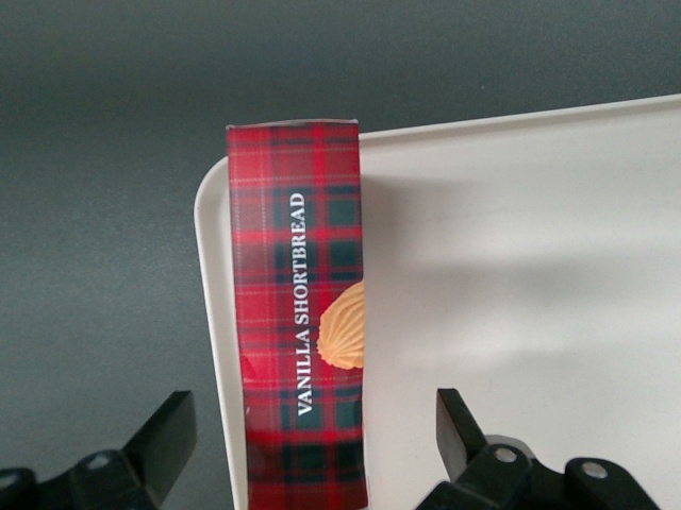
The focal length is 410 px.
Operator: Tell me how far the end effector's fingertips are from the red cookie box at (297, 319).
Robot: 1.8 in
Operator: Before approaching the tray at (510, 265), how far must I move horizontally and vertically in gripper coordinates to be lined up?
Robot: right: 4.1 in; up: 1.5 in
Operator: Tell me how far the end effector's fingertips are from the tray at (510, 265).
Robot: 5.2 in
